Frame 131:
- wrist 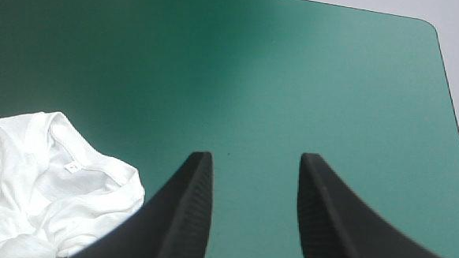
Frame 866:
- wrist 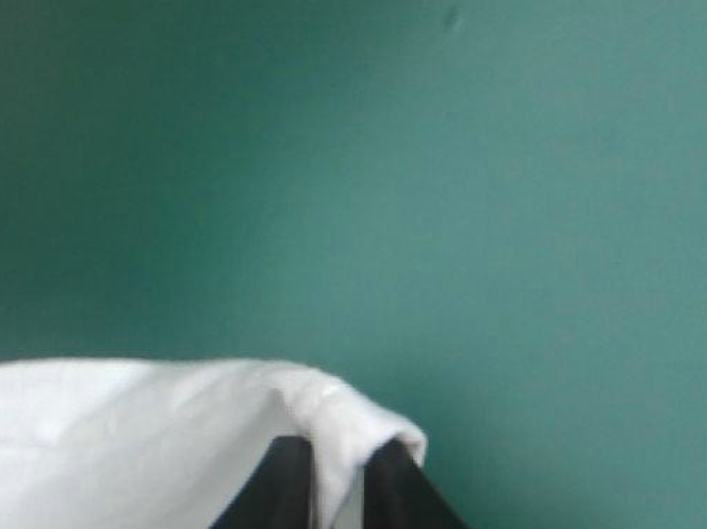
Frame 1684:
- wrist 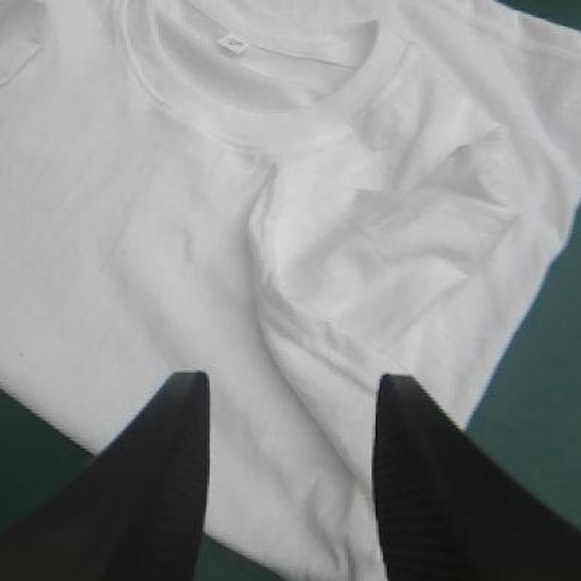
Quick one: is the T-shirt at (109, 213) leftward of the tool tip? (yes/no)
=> yes
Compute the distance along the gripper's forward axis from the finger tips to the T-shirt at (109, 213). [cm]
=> 27.1 cm
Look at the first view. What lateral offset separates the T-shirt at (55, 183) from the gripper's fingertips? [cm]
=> 24.2 cm left
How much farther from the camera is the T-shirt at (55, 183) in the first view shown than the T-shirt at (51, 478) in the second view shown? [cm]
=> 31.2 cm
